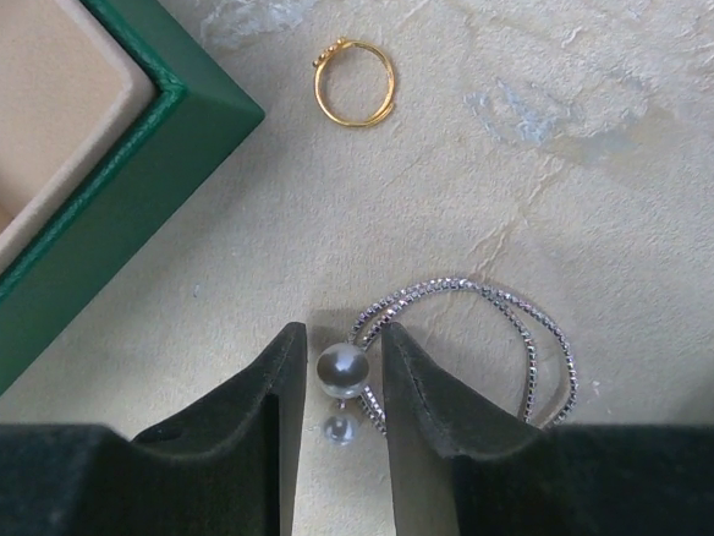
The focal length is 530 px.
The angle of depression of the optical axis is 79 deg.
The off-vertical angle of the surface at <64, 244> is 1 deg.
